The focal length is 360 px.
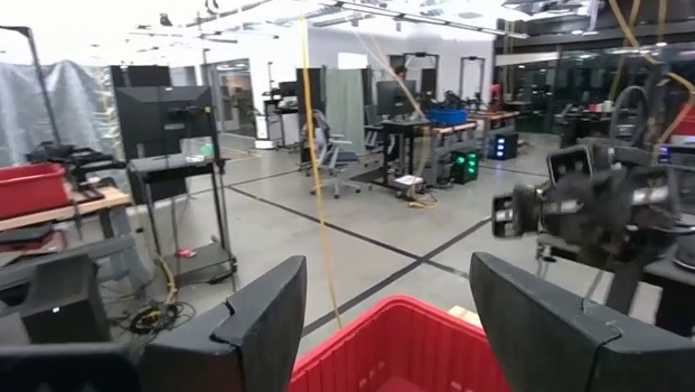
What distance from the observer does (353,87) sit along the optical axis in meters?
5.523

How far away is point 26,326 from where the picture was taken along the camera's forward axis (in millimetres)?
1472

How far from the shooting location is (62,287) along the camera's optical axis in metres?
1.657

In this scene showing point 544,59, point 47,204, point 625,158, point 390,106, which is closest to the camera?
point 625,158

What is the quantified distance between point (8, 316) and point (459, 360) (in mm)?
2225

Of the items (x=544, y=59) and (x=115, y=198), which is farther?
(x=544, y=59)

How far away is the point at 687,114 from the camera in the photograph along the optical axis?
8.624 feet

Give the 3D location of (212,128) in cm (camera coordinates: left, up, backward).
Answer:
(88.9, 44.4, -239.4)

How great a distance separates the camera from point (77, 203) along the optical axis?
6.409 feet

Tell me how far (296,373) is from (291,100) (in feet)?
20.309

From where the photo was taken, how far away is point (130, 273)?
240.6 cm

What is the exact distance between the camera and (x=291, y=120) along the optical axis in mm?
6584

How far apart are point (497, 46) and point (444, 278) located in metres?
4.431

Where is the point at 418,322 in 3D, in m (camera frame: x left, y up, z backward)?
(-0.144, -0.258, -0.734)

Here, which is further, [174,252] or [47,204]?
[174,252]

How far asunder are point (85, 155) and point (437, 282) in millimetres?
2546

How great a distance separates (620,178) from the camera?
36.2 cm

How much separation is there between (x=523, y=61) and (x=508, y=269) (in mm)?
6395

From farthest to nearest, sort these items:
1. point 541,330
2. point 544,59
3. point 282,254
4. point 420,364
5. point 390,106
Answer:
point 544,59, point 390,106, point 282,254, point 420,364, point 541,330

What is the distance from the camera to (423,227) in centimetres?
354.3

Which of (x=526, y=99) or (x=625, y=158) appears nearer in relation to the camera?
(x=625, y=158)

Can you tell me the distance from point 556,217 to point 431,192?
165.69 inches

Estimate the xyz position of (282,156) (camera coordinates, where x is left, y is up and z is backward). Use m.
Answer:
(1.159, 0.707, -6.515)
